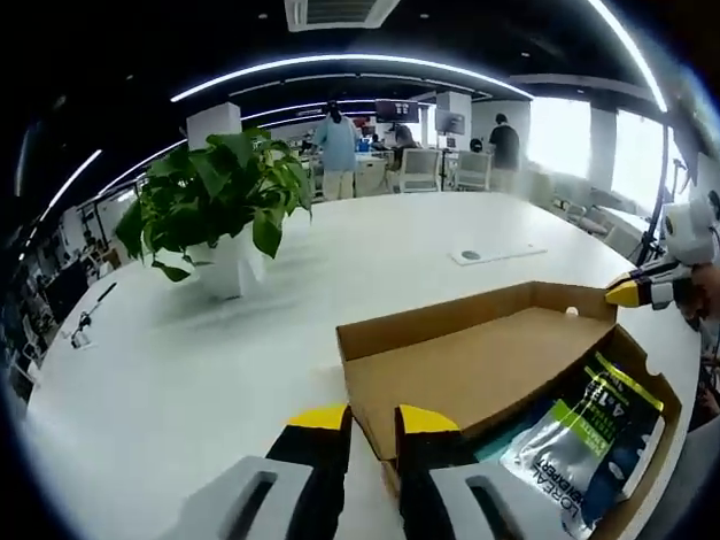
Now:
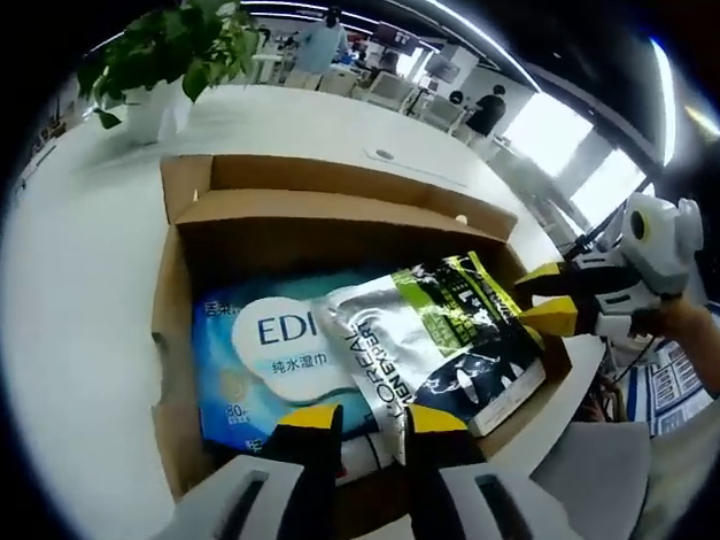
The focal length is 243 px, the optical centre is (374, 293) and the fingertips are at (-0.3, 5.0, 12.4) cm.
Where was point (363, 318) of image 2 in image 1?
[540, 456]
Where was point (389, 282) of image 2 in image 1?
[551, 418]
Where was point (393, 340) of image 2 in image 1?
[564, 464]
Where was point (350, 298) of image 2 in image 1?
[527, 444]
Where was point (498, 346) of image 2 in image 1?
[631, 428]
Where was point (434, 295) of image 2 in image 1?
[583, 413]
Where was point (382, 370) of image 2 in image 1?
[561, 488]
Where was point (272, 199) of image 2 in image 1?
[419, 361]
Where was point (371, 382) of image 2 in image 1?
[555, 500]
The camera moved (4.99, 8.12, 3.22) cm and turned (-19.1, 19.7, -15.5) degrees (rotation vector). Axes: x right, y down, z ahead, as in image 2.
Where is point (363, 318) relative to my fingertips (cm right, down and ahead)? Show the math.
Match in image 1: (540, 456)
Lens distortion: too large to triangulate
Depth ~ 15.8 cm
Right of the camera = (x - centre x) * depth / focal length = (363 - 374) * 15.8 / 243 = -0.7 cm
Down from the camera = (y - centre y) * depth / focal length = (318 - 293) * 15.8 / 243 = 1.6 cm
Offset = (right, down, depth) - fingertips = (-0.7, 1.6, 15.8) - (-0.3, 5.0, 12.4) = (-0.4, -3.4, 3.4) cm
Would the fingertips close on that exact spot? no
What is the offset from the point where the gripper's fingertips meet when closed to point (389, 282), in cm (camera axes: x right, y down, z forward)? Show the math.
Match in image 1: (551, 418)
Lens distortion: too large to triangulate
Depth ~ 17.9 cm
Right of the camera = (x - centre x) * depth / focal length = (389 - 374) * 17.9 / 243 = 1.1 cm
Down from the camera = (y - centre y) * depth / focal length = (282 - 293) * 17.9 / 243 = -0.8 cm
Offset = (right, down, depth) - fingertips = (1.1, -0.8, 17.9) - (-0.3, 5.0, 12.4) = (1.4, -5.8, 5.5) cm
Would the fingertips close on that exact spot? no
